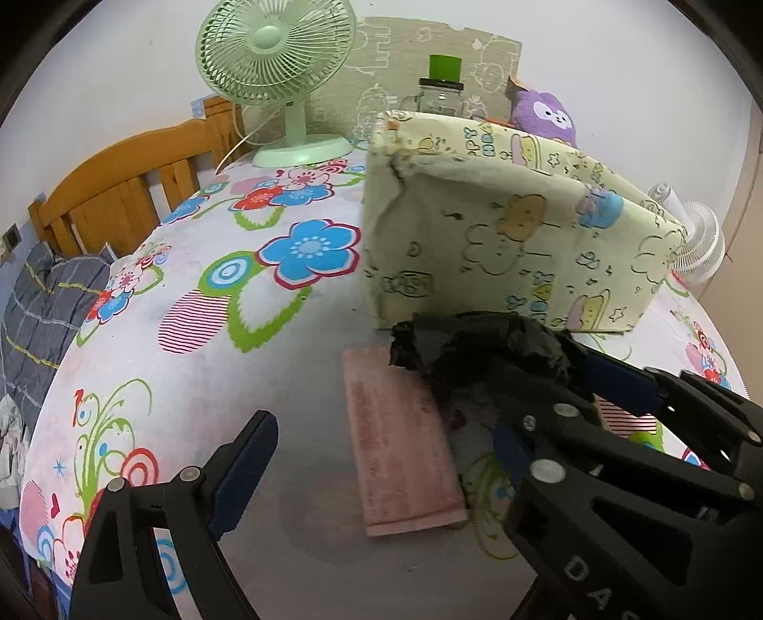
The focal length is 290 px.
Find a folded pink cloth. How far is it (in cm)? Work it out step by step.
Position in the image: (401, 458)
Opposite edges: (351, 445), (444, 430)
Size in the image = √((444 - 351)² + (445 - 430)²) = 94 px
Actual size ≈ 4.0 cm
Distance from the camera = focal length · actual size / size in the image = 290 · 4.0 / 94 = 12.3 cm
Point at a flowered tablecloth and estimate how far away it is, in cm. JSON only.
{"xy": [239, 286], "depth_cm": 18.9}
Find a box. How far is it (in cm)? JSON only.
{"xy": [501, 229], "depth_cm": 11.0}
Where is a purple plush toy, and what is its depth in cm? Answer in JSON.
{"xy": [544, 115], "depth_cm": 37.1}
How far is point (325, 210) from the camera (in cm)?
26.6
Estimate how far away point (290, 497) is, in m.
0.104
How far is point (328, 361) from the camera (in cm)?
15.1
